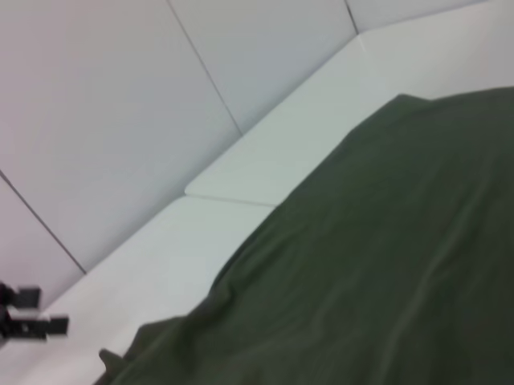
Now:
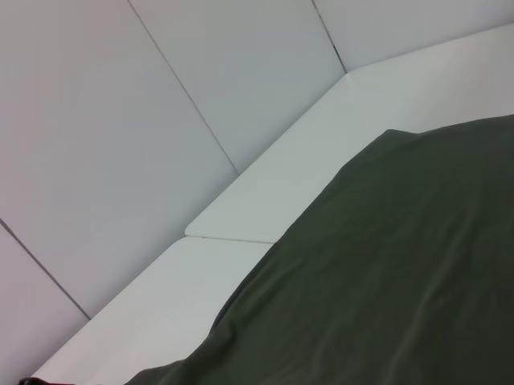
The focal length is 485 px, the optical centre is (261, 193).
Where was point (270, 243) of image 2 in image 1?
[271, 206]
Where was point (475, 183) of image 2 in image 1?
[488, 153]
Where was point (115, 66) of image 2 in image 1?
[118, 14]
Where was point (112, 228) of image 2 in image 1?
[111, 183]
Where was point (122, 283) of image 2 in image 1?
[120, 239]
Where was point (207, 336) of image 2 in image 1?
[206, 295]
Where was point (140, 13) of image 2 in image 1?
out of view
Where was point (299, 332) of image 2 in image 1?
[299, 295]
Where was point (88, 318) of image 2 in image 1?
[84, 272]
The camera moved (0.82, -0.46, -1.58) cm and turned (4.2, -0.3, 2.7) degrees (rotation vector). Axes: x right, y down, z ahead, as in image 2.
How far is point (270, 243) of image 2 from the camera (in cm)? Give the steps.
In image 1: (271, 206)
Lens distortion: small
Corrected for the turn = (271, 206) rotated by (-4.2, 0.3, -2.7) degrees = (275, 241)
Shift in x = 275 - 270 = 5 px, too small to triangulate
Depth ≈ 68.8 cm
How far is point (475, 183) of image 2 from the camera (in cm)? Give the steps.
In image 1: (488, 153)
Lens distortion: small
Corrected for the turn = (488, 153) rotated by (-4.2, 0.3, -2.7) degrees = (489, 178)
Shift in x = 489 - 475 = 14 px
Pixels from centre = 489 - 261 = 228 px
Depth = (focal length · move right - pixels from centre · move ahead) / shift = (485 · 0.82 - 228 · (-1.58)) / 14 = (397.7 - (-360.24)) / 14 = 757.94 / 14 = 54.1 cm
